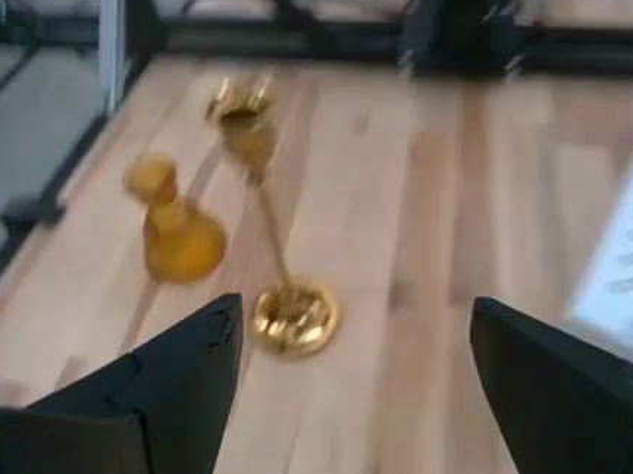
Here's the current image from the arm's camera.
**How far up or down in the gripper frame must the TCP shift to be aligned with the tall holder at (294,322)? A rough figure will do.**
down by 0.12 m

**By how much should the gripper move forward to bring its tips level with the tall holder at (294,322)? A rough figure will do.**
0.20 m

**I'm aiming for the tall holder at (294,322): left or right from here?**
left

